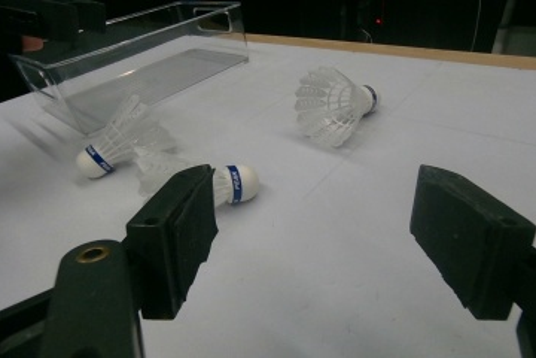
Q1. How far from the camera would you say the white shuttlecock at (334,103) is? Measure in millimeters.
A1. 270

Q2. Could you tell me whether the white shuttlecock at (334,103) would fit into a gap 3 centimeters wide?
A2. no

